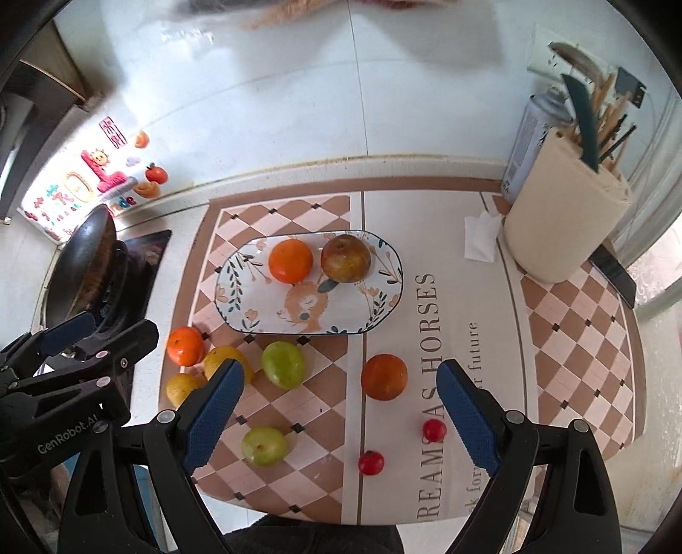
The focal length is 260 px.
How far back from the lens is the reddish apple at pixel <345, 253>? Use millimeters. 328 millimeters from the camera.
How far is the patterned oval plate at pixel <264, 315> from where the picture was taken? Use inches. The depth is 14.5 inches.
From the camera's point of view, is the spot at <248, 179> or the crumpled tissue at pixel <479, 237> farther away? It's the spot at <248, 179>.
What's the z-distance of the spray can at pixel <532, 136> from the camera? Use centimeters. Around 26.7 centimeters.
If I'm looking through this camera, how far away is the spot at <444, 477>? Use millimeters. 248 millimeters or so.
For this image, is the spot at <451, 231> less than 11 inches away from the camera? no
